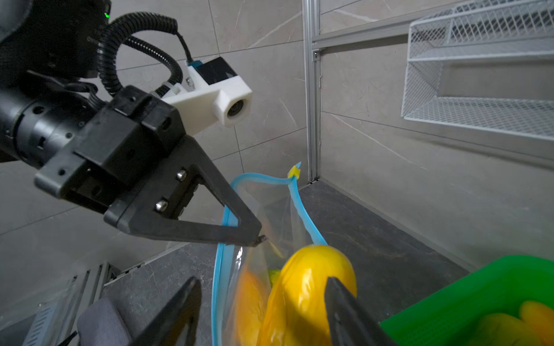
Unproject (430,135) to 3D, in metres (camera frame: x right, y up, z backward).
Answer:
(0.318, 0.072, -0.428)

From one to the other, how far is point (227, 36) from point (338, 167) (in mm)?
496

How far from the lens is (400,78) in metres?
0.45

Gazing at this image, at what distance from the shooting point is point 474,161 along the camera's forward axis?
0.38m

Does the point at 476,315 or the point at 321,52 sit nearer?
the point at 476,315

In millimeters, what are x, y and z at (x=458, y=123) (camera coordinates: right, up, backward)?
(249, 63, -286)

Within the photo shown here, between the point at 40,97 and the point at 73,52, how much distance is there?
3.3cm

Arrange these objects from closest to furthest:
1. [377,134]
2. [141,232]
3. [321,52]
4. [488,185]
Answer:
[141,232], [488,185], [377,134], [321,52]

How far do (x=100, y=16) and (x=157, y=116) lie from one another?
0.09 metres

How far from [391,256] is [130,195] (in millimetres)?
509

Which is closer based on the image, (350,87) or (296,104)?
(350,87)

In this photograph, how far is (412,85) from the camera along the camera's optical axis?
0.33 m

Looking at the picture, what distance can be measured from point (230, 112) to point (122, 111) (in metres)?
0.09

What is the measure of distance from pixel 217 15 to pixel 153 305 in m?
0.64

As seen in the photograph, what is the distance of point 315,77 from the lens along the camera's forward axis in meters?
0.64

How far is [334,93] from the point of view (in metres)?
0.61

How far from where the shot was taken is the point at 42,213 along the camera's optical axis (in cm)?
41.6

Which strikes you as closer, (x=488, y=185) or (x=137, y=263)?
(x=488, y=185)

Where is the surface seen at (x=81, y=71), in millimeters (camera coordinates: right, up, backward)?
(-135, 65, -128)

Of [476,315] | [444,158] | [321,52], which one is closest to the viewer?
[476,315]

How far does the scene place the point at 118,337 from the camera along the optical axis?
1.107 feet

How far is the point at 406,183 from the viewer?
1.642 ft

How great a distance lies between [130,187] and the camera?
0.365ft
